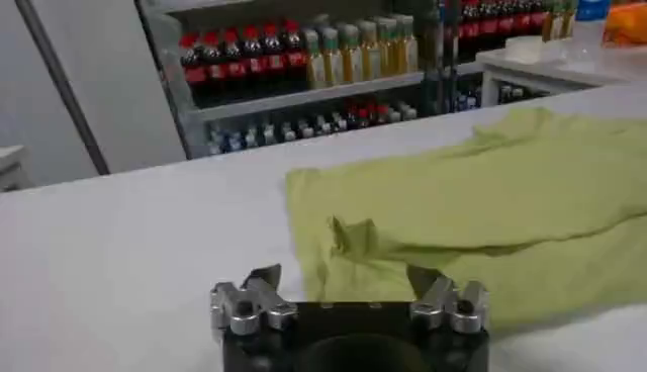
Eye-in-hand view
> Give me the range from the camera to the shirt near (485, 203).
0.341 m
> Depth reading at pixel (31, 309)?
0.292 m
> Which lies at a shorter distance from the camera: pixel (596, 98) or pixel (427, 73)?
Pixel (596, 98)
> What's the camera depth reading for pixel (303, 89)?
1.244 m
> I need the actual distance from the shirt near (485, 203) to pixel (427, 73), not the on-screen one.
1.057 m
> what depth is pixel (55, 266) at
0.347 m
